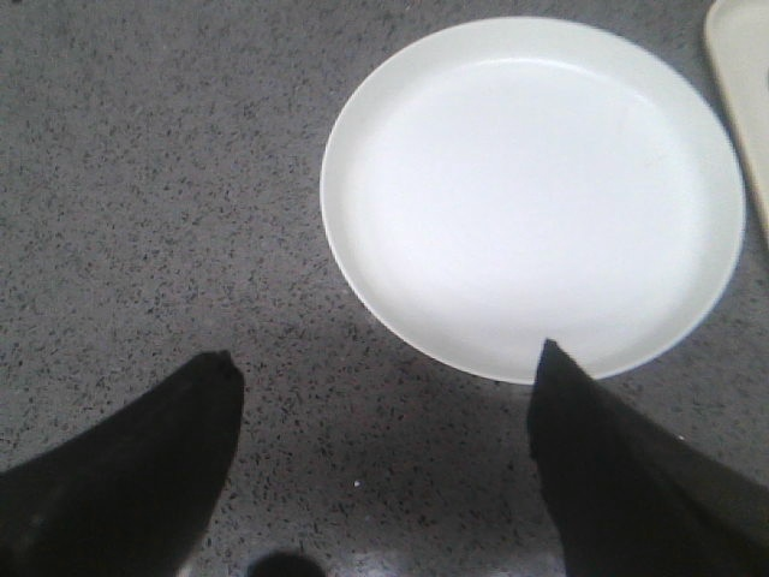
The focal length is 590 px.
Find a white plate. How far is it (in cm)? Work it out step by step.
Position in the image: (530, 183)
Edges: (323, 216), (741, 181)
Span in the image = sqrt((741 - 323)^2 + (216 - 181)^2) = 419 px
Real span: about 19.1 cm
Distance = focal length * real span / span in the image = 590 * 19.1 / 419 = 26.9 cm
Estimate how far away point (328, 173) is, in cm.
27.7
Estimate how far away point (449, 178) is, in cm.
29.1
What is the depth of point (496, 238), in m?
0.278
